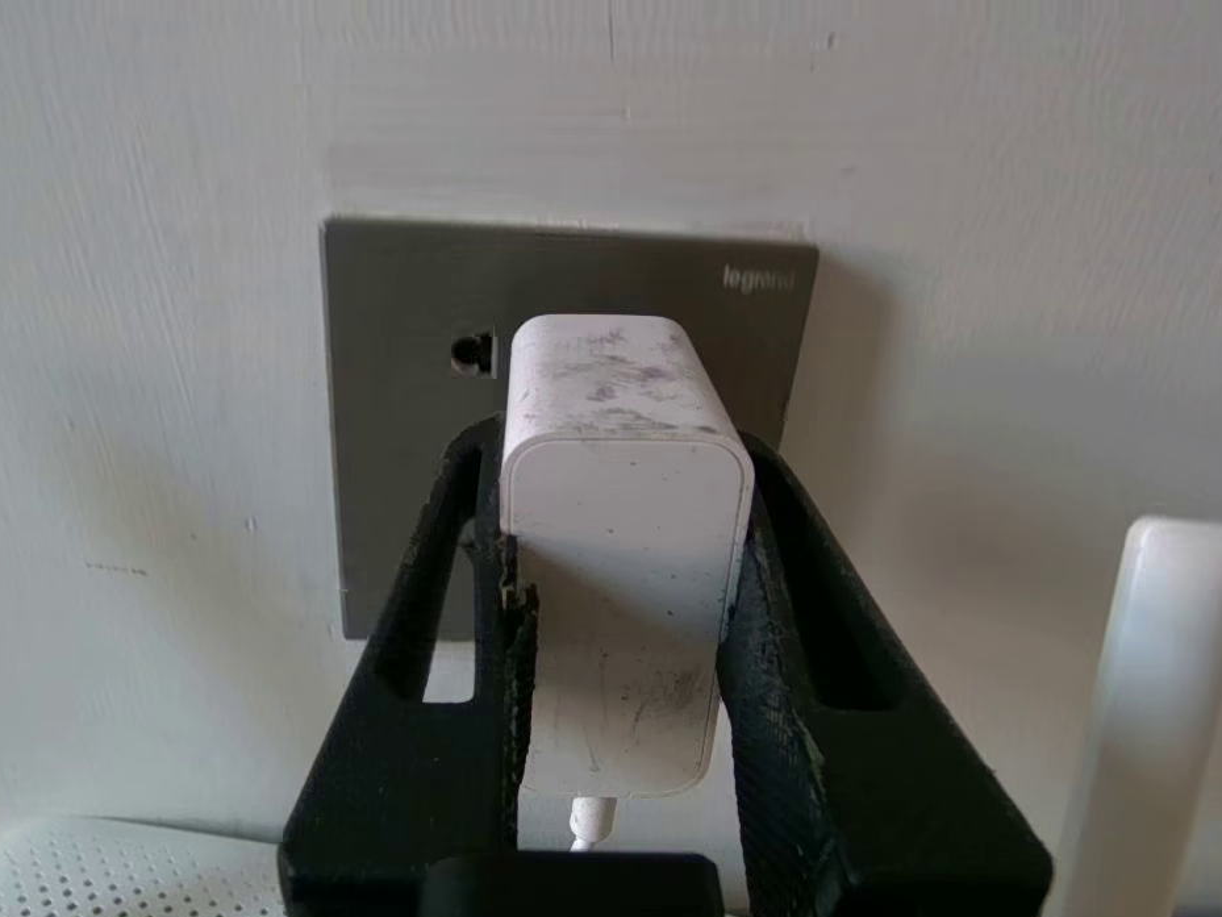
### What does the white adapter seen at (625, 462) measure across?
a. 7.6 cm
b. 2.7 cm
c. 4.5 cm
b

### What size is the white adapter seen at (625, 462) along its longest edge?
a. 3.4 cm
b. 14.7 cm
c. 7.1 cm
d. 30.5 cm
c

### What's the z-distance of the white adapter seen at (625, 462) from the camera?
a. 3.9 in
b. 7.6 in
a

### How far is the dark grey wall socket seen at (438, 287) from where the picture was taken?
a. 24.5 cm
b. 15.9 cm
b

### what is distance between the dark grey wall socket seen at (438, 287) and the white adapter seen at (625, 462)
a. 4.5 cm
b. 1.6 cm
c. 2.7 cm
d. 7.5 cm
d

